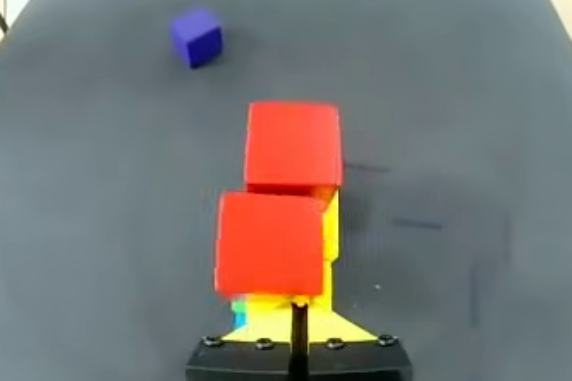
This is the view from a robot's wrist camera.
Prompt: What's the red cube seen at (270, 249)'s width?
Response: approximately 2.9 cm

Prompt: Depth to the purple cube seen at (196, 31), please.
Response: approximately 24.5 cm

Prompt: How much is the distance from the purple cube seen at (196, 31) to the red cube seen at (270, 249)?
Response: approximately 20.8 cm

Prompt: Say the depth of the red cube seen at (270, 249).
Response: approximately 9.8 cm

